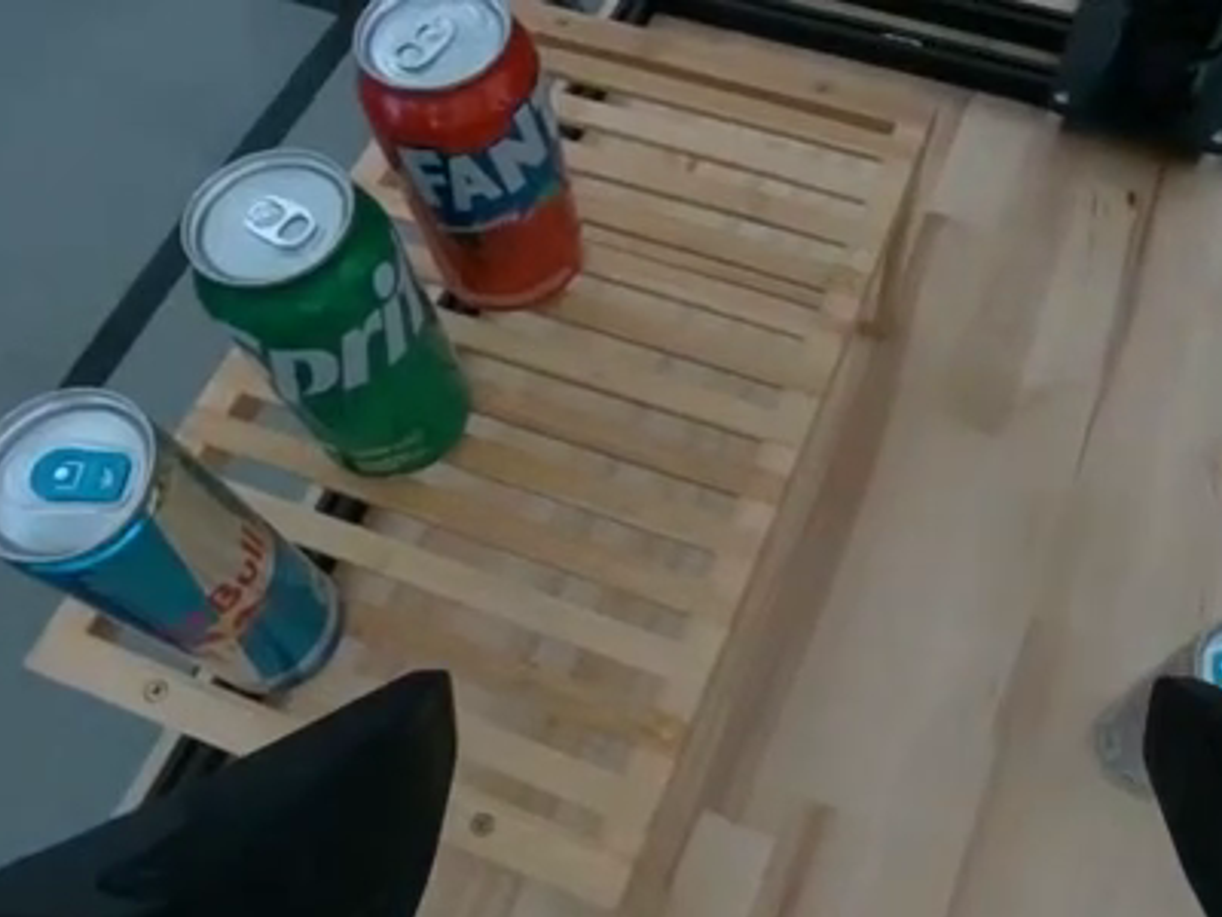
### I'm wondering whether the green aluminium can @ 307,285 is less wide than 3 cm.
no

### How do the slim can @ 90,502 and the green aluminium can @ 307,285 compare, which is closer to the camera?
the slim can

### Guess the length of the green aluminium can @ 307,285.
4.8 in

